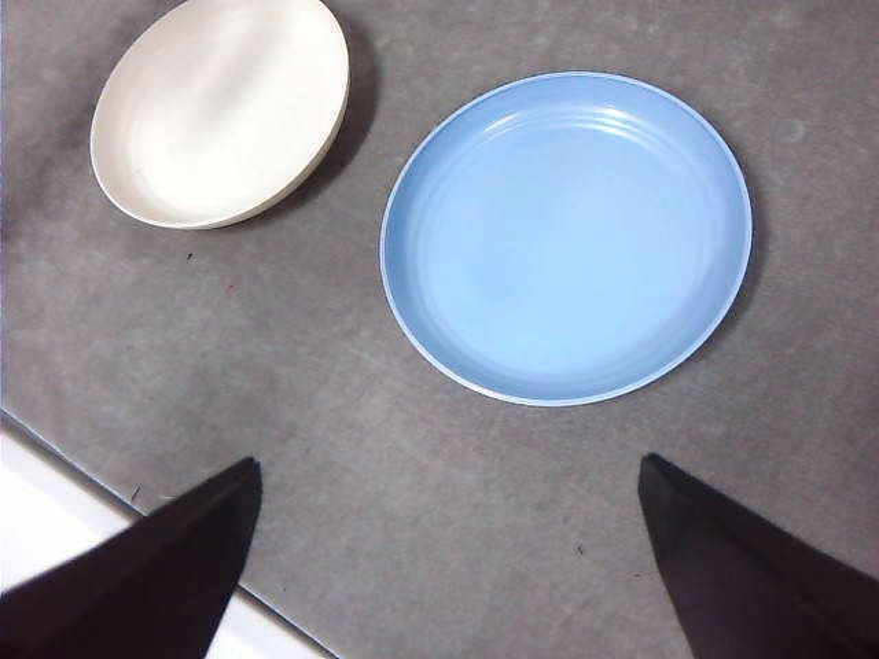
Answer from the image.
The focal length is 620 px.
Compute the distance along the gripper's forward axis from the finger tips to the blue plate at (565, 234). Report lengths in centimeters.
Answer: 25.0
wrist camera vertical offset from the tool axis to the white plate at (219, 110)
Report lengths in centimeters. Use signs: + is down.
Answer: -5.6
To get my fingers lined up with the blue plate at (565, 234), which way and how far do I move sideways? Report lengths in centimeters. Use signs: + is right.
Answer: 6.6
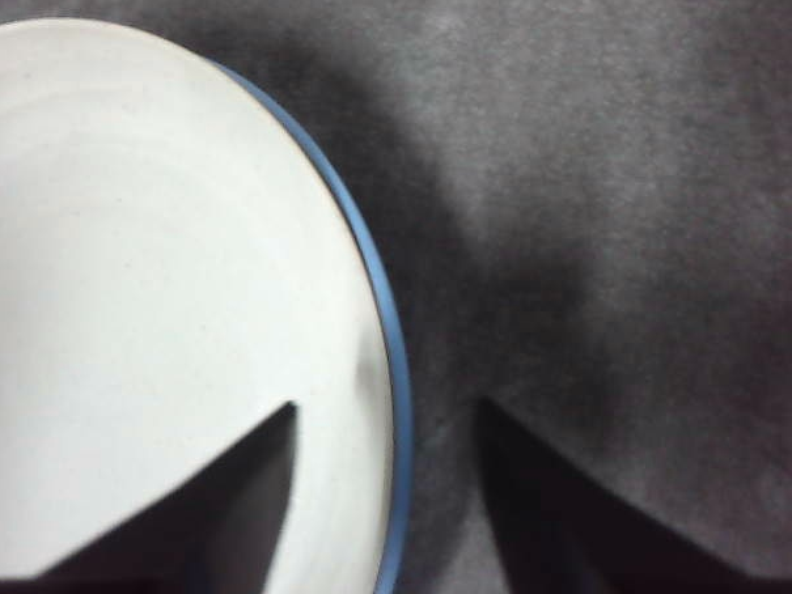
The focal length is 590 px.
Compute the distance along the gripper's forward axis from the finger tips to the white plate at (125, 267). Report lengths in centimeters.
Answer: 5.8
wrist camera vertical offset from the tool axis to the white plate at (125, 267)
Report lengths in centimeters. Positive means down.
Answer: -1.2
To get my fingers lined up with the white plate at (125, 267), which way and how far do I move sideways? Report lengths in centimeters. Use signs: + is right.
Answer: -7.6
